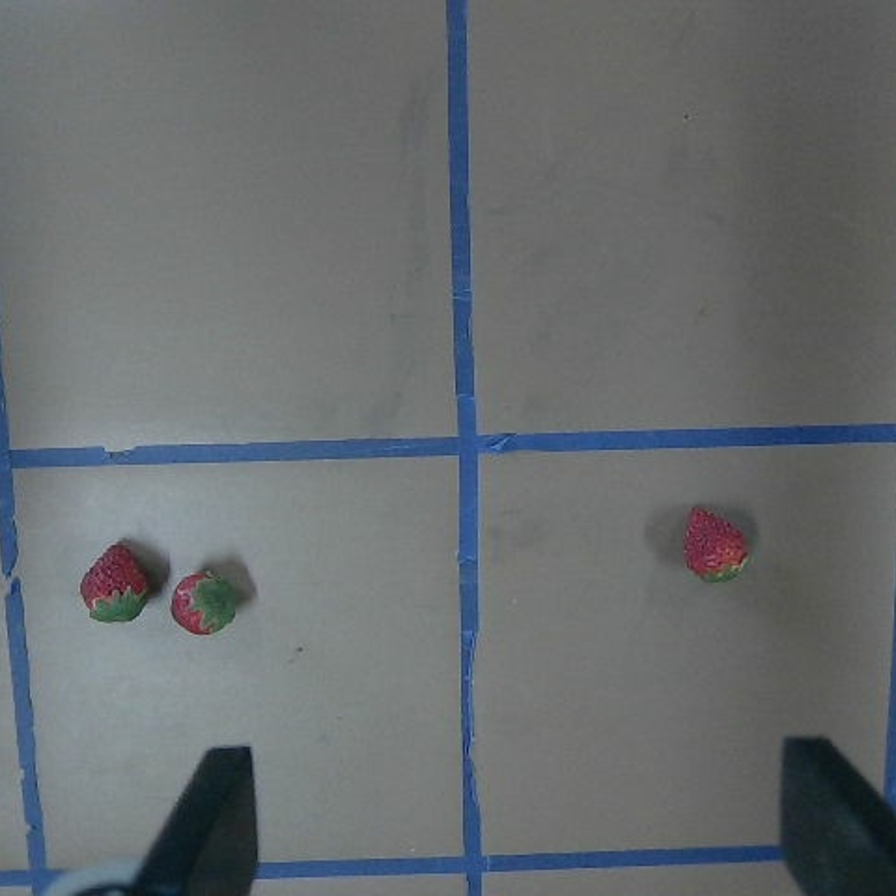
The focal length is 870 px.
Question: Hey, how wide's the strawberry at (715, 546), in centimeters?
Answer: Around 2.9 cm, I'd say.

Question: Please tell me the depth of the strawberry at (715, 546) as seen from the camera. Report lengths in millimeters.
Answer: 438 mm or so.

